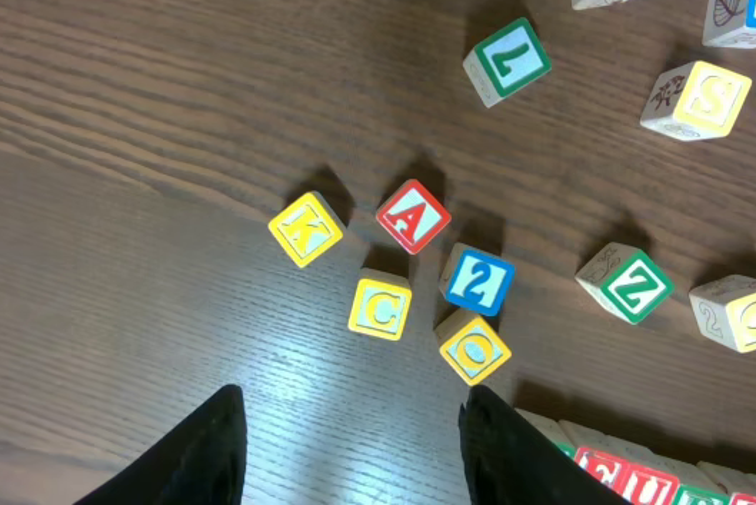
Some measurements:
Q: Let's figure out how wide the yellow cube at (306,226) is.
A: approximately 1.3 inches
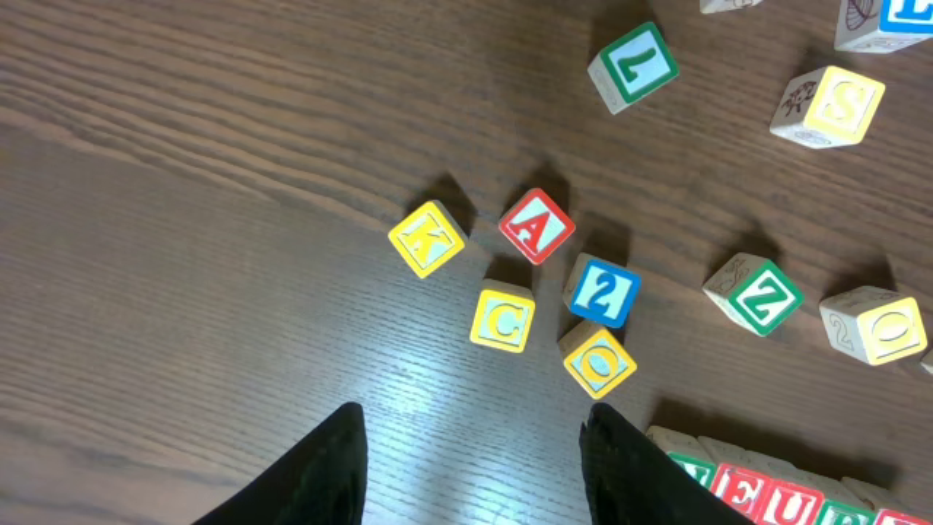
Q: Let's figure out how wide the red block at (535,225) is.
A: approximately 1.2 inches
